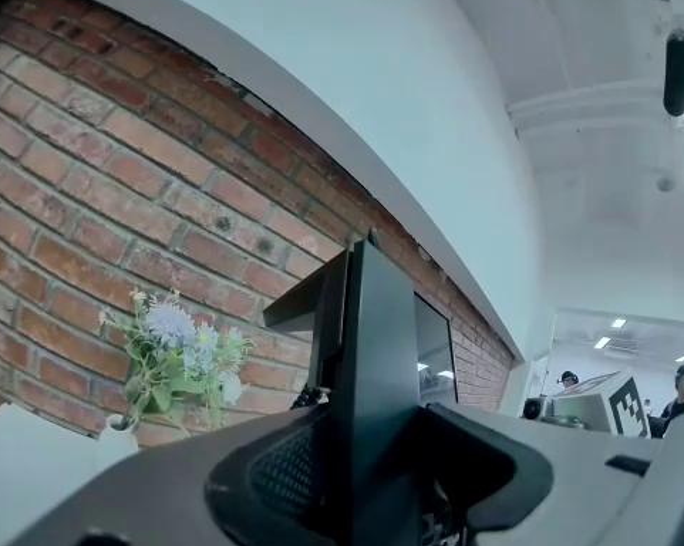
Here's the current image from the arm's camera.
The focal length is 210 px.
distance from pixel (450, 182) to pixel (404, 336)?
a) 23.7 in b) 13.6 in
a)
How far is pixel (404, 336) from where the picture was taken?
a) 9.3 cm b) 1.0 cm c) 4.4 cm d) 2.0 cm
a)
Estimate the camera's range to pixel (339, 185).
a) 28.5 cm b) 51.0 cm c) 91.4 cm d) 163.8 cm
b)
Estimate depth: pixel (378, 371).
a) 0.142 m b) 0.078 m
b)
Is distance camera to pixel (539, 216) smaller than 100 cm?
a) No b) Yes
a)
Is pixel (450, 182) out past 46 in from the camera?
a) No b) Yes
a)
